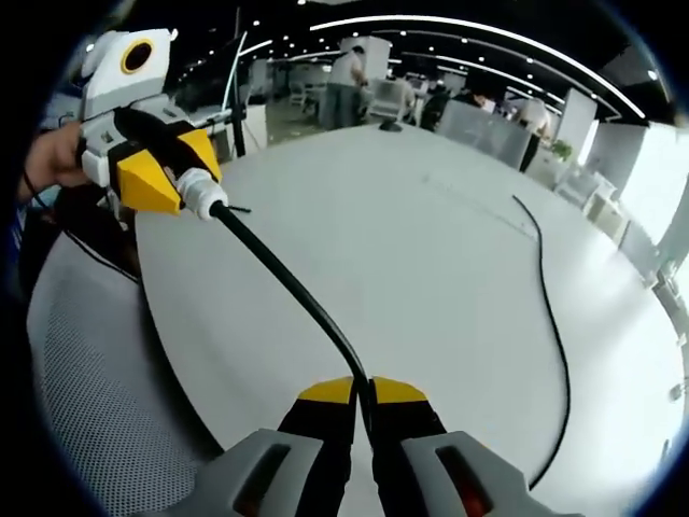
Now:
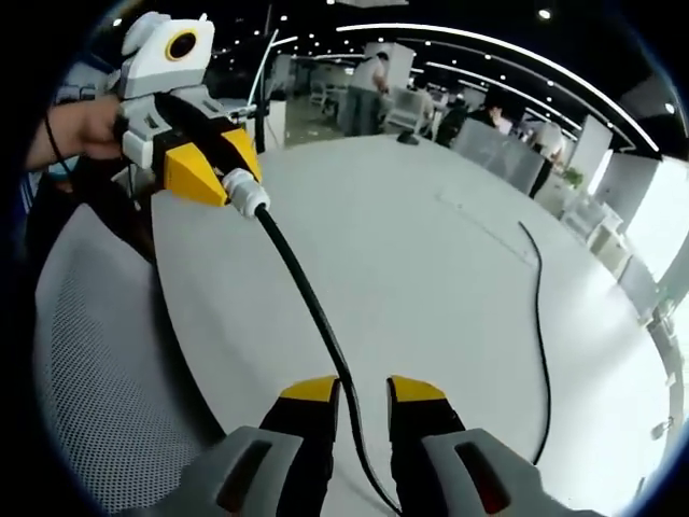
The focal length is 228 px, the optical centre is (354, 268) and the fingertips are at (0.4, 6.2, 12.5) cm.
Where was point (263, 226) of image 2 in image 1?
[226, 225]
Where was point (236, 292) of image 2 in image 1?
[221, 301]
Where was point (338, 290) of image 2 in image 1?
[327, 287]
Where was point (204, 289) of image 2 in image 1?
[188, 301]
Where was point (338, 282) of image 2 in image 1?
[326, 279]
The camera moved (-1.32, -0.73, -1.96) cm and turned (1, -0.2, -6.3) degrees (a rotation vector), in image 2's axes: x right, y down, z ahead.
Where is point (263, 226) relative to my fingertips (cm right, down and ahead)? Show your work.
In image 1: (226, 225)
Lens distortion: too large to triangulate
Depth: about 10.8 cm
Right of the camera: about -4.6 cm
Down from the camera: about -2.1 cm
From the fingertips = (right, down, depth) - fingertips = (-4.6, -2.1, 10.8) - (0.4, 6.2, 12.5) = (-5.0, -8.3, -1.7) cm
Between the fingers? no
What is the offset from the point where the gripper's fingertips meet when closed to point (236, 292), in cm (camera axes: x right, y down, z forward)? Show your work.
In image 1: (221, 301)
Lens distortion: too large to triangulate
Depth: about 25.3 cm
Right of the camera: about -14.6 cm
Down from the camera: about 3.0 cm
From the fingertips = (right, down, depth) - fingertips = (-14.6, 3.0, 25.3) - (0.4, 6.2, 12.5) = (-15.0, -3.2, 12.8) cm
Between the fingers? no
